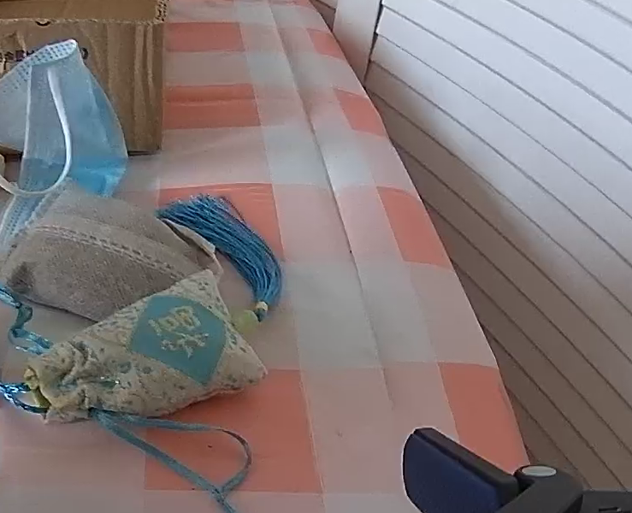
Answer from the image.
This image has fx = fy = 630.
Q1. As seen in the photo, which lies farther from the camera: the spot at (516, 478) or the spot at (149, 226)?
A1. spot at (149, 226)

Q2. The spot at (267, 142) to the spot at (572, 10), how far? Answer in inches.
A2. 7.9

Q3. 23 inches — is the spot at (572, 10) closer than that to the camera? (Y/N)
A3. Y

Q4. For the spot at (267, 142) and the spot at (265, 8), whose distance to the camera is larger?
A4. spot at (265, 8)

Q5. Give the 3D distance separating the spot at (516, 478) and the spot at (265, 8). Answer in inches.
A5. 19.5

Q6. What is the distance between the spot at (149, 226) and the spot at (629, 85), measured point to point? Answer in inches.
A6. 10.7

